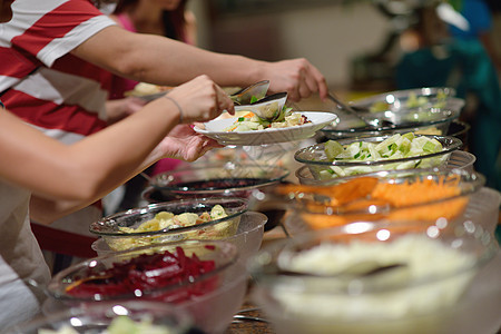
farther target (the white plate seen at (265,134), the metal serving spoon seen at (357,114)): metal serving spoon
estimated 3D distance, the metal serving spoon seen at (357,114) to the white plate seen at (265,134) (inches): 16.4
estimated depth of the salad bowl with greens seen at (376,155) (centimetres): 146.1
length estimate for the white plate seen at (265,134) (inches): 8.8
